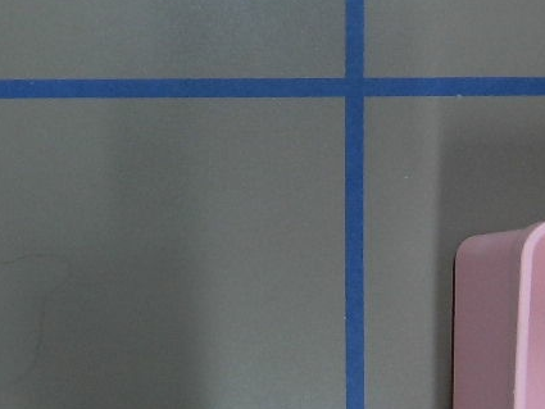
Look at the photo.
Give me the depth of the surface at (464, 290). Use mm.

296 millimetres

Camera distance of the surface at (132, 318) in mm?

315 millimetres

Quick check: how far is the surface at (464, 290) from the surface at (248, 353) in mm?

117 millimetres

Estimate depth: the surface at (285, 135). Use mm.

318 millimetres

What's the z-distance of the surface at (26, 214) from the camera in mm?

315 millimetres

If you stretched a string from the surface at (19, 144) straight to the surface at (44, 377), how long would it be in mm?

126 millimetres

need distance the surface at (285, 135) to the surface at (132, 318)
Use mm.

128 millimetres

